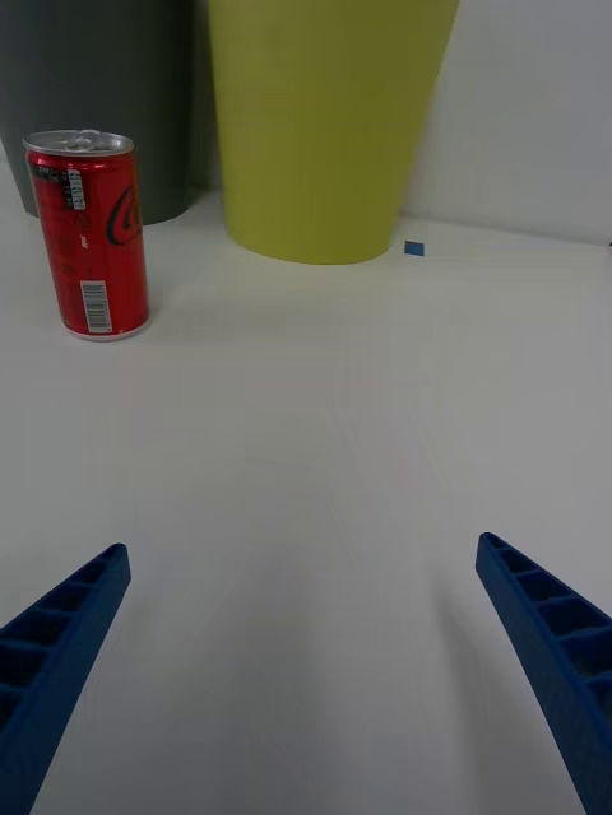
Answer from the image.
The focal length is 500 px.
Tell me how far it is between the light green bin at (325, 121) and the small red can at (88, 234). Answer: My estimate is 198 millimetres.
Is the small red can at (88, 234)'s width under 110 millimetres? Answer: Yes.
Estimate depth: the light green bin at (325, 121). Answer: 353 millimetres, roughly.
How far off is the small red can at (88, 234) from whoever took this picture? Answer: 254 millimetres or so.
